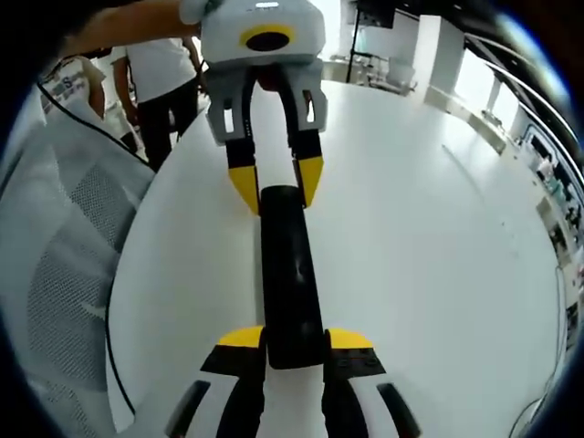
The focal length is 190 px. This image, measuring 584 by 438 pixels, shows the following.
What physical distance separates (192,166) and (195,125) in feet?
0.565

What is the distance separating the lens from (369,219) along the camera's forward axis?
189 mm

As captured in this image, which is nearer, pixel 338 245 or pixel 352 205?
pixel 338 245

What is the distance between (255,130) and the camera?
29.2cm

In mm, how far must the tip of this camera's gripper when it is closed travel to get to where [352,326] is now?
39

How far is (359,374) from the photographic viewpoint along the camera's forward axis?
6.0 cm

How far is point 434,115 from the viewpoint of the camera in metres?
0.474

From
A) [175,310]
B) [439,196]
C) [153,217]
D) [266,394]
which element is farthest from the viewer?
[439,196]

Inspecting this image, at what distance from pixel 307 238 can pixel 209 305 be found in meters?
0.098

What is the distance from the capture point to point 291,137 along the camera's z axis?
0.456ft

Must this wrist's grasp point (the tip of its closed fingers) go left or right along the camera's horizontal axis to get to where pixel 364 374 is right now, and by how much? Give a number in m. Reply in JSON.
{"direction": "right", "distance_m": 0.018}

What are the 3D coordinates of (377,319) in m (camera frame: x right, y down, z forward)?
(0.068, 0.069, 0.135)

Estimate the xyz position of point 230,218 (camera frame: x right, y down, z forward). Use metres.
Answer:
(-0.063, -0.016, 0.188)

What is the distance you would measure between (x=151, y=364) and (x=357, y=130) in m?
0.433

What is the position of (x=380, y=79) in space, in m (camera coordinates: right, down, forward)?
(1.294, -2.302, 1.950)

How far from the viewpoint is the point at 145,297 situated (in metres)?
0.138

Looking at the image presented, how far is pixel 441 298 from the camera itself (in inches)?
5.50

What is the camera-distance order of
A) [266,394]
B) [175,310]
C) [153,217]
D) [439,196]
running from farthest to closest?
[439,196] > [153,217] > [175,310] > [266,394]

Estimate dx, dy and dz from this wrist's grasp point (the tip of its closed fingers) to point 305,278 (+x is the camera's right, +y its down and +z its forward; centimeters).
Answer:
(-0.3, -2.6, -0.2)

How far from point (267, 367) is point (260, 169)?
21.4cm

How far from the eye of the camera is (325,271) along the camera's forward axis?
159mm

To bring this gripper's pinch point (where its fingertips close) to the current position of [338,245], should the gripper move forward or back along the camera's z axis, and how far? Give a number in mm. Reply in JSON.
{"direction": "forward", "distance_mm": 45}

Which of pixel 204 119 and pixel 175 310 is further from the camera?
pixel 204 119

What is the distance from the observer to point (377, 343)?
0.124m

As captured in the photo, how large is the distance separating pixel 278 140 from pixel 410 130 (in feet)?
1.012

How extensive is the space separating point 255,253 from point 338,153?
0.187 metres

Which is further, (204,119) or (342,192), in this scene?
(204,119)
